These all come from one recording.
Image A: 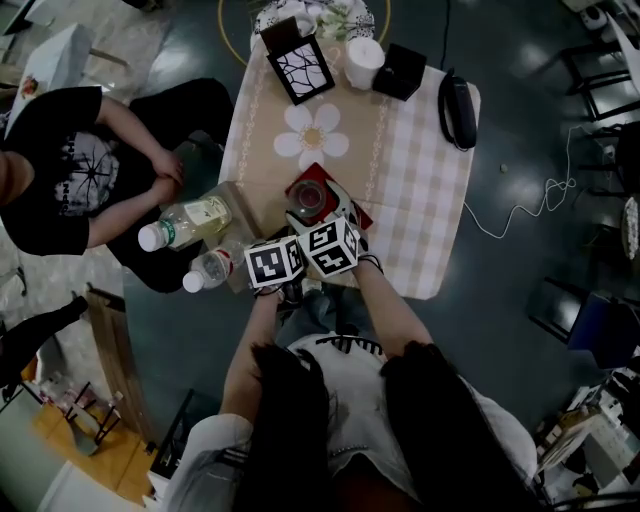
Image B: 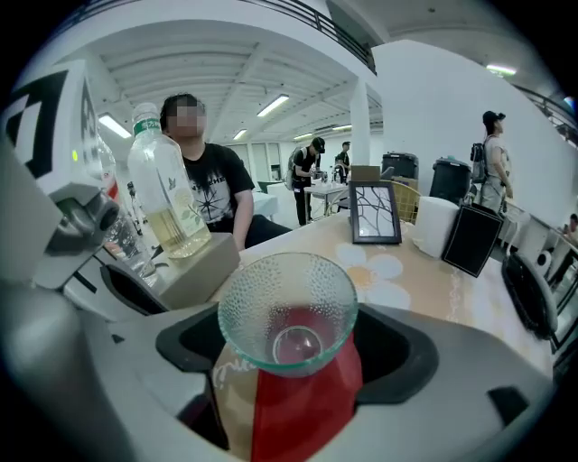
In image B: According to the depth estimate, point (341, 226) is 0.355 m from the camera.
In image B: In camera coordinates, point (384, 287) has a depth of 0.169 m.
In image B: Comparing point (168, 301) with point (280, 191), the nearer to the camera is point (168, 301).
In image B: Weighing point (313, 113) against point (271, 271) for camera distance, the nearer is point (271, 271).
